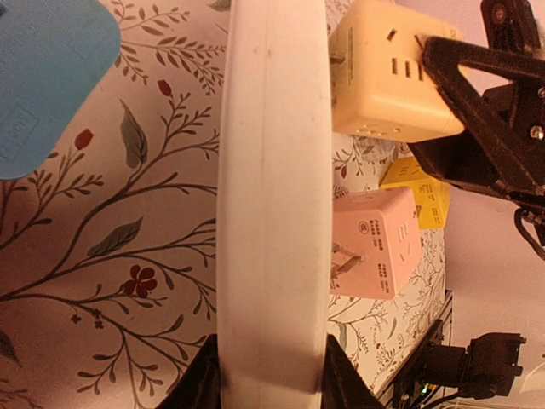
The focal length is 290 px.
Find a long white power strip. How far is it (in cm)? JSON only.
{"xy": [272, 204], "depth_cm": 7.3}
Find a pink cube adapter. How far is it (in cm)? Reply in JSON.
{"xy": [380, 244], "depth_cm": 15.5}
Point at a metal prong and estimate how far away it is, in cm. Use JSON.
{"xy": [338, 59], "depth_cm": 11.5}
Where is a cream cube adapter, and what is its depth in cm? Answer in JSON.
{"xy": [387, 72], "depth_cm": 9.9}
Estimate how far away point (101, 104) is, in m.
0.110
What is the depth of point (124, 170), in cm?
11.7
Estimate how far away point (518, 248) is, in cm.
40.5
